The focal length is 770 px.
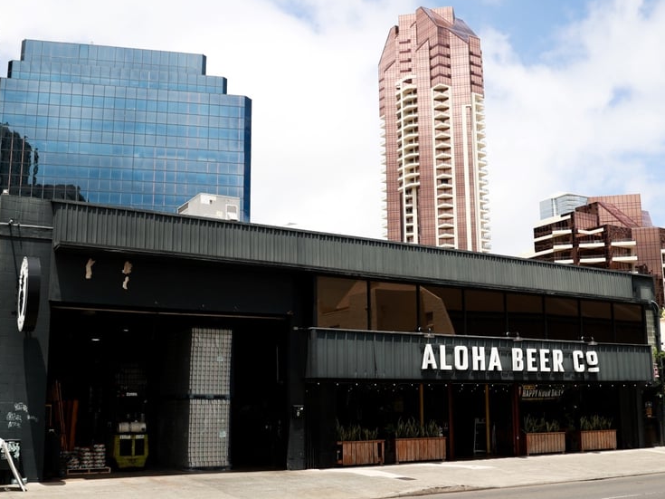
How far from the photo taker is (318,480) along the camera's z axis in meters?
20.9

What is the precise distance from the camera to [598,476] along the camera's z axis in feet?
73.3

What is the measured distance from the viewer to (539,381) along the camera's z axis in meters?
29.1

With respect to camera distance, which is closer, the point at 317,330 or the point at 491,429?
the point at 317,330

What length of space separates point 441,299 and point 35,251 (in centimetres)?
1389

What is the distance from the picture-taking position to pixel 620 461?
86.7 ft

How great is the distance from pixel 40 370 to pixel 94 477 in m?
3.59

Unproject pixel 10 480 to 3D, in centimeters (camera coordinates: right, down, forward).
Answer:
(-782, 561, 1854)

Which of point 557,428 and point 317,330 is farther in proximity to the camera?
point 557,428

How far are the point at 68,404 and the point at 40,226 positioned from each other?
6.86 meters

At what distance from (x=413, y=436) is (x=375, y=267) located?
594 centimetres

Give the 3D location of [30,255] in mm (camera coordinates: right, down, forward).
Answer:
(-7950, 174, 20219)

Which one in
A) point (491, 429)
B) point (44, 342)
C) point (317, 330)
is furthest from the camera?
point (491, 429)

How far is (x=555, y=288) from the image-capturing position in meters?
30.0

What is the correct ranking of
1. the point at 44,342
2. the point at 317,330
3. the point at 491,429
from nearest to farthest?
the point at 44,342 → the point at 317,330 → the point at 491,429

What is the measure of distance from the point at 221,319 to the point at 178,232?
346 centimetres

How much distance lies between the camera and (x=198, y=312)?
22470 mm

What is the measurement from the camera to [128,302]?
835 inches

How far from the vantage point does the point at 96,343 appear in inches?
1037

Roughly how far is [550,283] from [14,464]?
20.2 meters

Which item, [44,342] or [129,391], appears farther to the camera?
[129,391]

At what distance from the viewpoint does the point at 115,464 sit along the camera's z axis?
24.2 metres

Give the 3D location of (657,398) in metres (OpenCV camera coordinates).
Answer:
(13.90, 6.36, 32.71)
